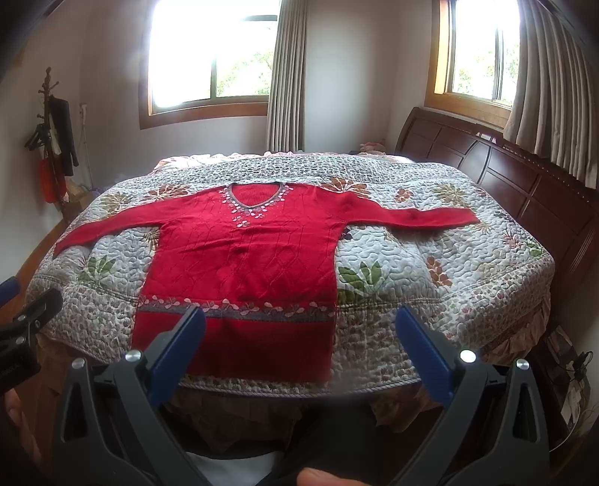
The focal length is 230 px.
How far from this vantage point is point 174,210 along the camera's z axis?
0.597 m

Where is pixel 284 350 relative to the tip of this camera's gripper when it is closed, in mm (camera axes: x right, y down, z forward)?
(-29, 144, 233)

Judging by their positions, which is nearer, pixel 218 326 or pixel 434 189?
pixel 218 326

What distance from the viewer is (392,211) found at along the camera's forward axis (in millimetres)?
643

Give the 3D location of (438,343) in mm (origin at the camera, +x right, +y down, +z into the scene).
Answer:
(56, 40, 75)

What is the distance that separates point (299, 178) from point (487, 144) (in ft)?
3.870

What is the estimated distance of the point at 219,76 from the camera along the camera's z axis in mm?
1771

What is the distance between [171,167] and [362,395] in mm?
1780

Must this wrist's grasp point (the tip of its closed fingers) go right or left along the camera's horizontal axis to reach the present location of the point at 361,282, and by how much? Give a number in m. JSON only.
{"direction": "right", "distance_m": 0.114}

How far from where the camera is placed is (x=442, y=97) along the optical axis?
1.278 metres

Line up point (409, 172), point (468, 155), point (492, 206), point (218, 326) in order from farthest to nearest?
1. point (468, 155)
2. point (409, 172)
3. point (492, 206)
4. point (218, 326)

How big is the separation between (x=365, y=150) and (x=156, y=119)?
2.219 meters

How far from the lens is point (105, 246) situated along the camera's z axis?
43.8 cm

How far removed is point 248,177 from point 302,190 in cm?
21.3

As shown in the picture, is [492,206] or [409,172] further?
[409,172]

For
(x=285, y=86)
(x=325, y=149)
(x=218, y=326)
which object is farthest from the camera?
(x=325, y=149)

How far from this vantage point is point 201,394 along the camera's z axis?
36.5 cm

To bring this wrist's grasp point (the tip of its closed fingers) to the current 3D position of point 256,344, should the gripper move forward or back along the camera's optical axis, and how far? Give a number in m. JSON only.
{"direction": "forward", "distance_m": 0.228}

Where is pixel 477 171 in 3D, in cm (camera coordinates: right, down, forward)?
(104.1, -43.5, 101.6)

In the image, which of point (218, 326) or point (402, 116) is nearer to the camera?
point (218, 326)

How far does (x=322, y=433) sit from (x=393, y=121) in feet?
8.553

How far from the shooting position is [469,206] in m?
0.626

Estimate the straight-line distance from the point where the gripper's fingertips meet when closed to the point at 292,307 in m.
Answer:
0.273

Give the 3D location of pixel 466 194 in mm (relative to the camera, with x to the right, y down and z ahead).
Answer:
(603, -185, 667)

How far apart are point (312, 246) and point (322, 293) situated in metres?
0.116

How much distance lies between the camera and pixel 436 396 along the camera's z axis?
0.062 meters

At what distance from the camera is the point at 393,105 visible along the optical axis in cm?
201.3
